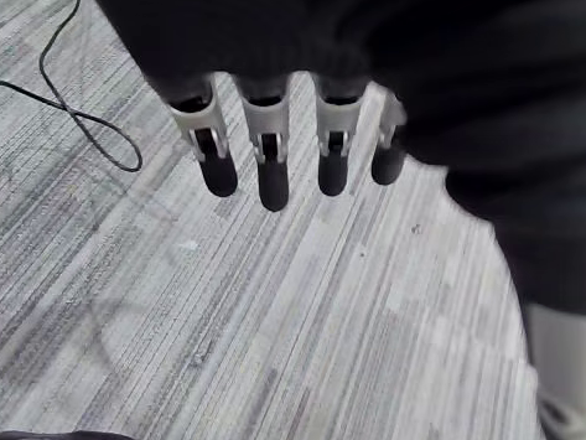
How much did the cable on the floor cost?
Can't tell from the photo.
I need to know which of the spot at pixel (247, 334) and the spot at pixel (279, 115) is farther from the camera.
the spot at pixel (247, 334)
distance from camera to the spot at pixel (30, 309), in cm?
54.2 cm
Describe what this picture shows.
A robotic hand with black fingertips hangs over a striped grey floor, with a dark cable lying in a loop at the upper left.
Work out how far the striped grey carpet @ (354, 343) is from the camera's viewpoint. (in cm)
73.3 cm
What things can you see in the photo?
A black and grey robotic hand, a thin dark cable and a striped grey floor.
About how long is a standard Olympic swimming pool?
50 metres.
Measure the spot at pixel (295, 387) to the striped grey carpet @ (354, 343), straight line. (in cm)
15.4 cm
